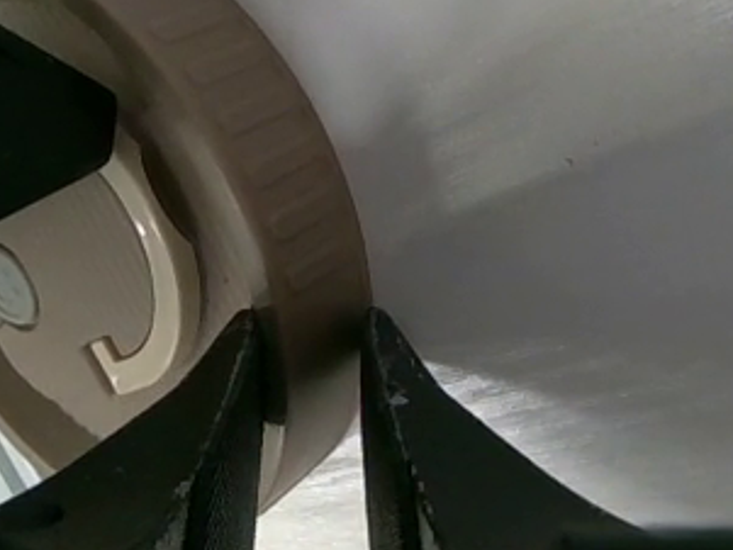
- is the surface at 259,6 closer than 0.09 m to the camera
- nope
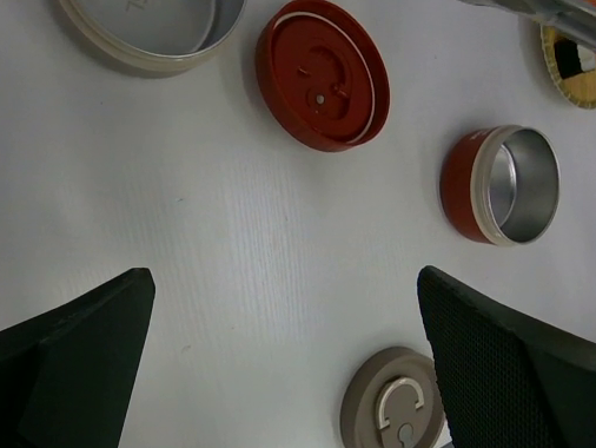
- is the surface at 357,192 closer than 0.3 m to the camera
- nope
